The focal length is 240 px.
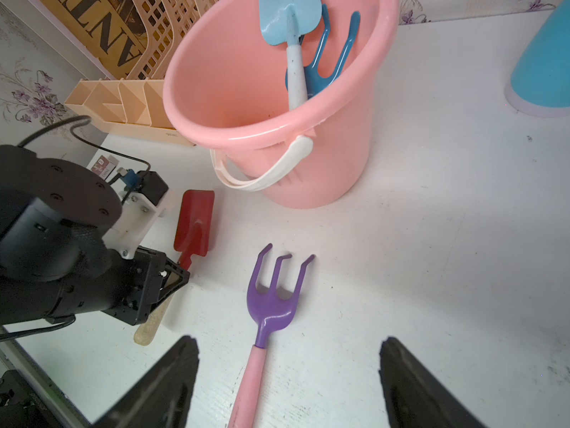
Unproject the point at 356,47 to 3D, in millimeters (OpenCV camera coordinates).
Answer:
(76, -166, 255)

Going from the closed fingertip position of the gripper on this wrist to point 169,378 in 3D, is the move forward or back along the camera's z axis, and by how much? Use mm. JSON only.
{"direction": "back", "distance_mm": 20}

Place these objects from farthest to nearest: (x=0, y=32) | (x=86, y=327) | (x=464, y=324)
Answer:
(x=0, y=32) → (x=86, y=327) → (x=464, y=324)

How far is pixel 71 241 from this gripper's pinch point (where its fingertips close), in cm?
16.6

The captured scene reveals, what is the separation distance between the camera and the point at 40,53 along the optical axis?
50.3 cm

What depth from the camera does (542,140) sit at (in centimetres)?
28.0

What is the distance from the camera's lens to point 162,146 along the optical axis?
0.503 metres

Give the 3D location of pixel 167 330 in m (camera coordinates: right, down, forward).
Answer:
(-0.165, 0.152, 0.335)

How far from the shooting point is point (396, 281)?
0.270 meters

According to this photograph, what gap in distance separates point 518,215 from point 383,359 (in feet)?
0.898

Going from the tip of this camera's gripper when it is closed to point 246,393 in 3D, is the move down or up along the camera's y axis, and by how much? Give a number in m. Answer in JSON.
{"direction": "down", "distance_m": 0.126}

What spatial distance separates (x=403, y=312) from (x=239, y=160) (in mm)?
223

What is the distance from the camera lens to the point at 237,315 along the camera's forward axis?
312 mm

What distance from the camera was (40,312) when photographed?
0.607 feet

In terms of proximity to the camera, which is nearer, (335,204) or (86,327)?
(335,204)

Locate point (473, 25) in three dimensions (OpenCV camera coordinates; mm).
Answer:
(295, -275, 376)

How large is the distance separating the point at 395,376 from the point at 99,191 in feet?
0.675

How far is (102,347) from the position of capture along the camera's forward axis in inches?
14.11

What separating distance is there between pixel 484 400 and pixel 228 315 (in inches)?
10.70

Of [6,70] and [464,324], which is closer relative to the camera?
[464,324]

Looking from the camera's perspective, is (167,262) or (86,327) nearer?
(167,262)

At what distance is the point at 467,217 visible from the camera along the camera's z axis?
273mm

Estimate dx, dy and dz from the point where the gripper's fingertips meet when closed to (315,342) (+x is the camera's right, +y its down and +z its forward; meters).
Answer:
(0.035, 0.085, 0.176)

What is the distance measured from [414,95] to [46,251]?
0.447 metres

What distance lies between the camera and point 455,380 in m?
0.224

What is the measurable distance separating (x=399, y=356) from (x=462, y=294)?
0.222m

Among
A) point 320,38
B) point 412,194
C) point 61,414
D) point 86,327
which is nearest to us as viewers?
point 320,38
